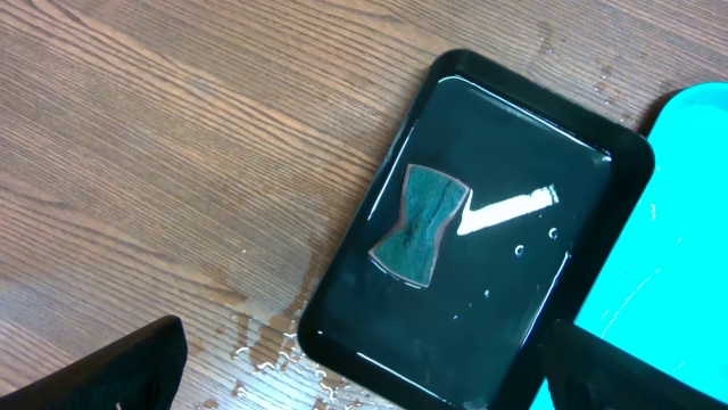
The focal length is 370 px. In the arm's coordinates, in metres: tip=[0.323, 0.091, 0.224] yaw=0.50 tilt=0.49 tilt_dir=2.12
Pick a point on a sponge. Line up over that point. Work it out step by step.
Sponge: pixel (420, 223)
Going straight down, the gripper lands at: (371, 256)
Error right in the picture ≈ 0.039 m
Error up in the picture ≈ 0.028 m
Picture right, in the arm's axes = (cos(yaw), sin(yaw)) = (cos(0.50), sin(0.50)) = (0.878, 0.479)
Picture up, in the arm's axes = (-sin(yaw), cos(yaw)) = (-0.479, 0.878)
Move = error right × picture right + error up × picture up = 0.039 × (0.878, 0.479) + 0.028 × (-0.479, 0.878) = (0.021, 0.043) m
Goal = tip + move = (0.323, 0.091) + (0.021, 0.043) = (0.344, 0.134) m
Distance to move = √(0.021² + 0.043²) = 0.048 m
Already lined up (within 0.02 m)? 0.048 ≥ 0.02, so no
